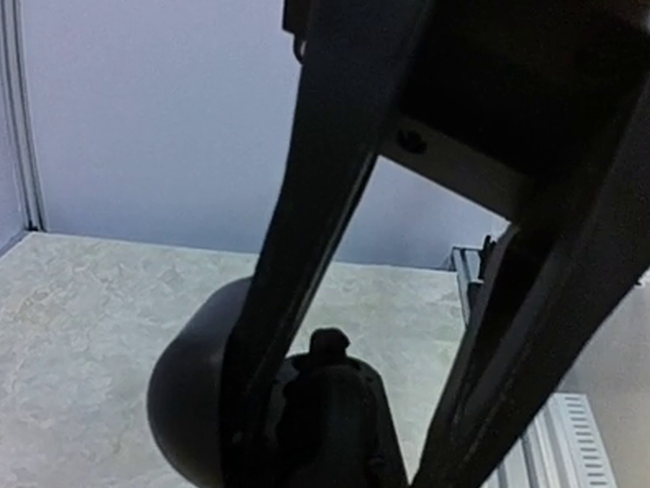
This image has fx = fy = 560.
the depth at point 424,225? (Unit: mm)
854 mm

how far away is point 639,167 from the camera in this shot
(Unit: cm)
6.9 cm

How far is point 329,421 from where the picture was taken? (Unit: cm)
8.1 cm

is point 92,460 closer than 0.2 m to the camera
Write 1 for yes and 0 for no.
0

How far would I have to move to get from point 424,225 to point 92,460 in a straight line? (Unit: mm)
588 mm

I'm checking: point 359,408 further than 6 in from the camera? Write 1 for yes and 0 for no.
0

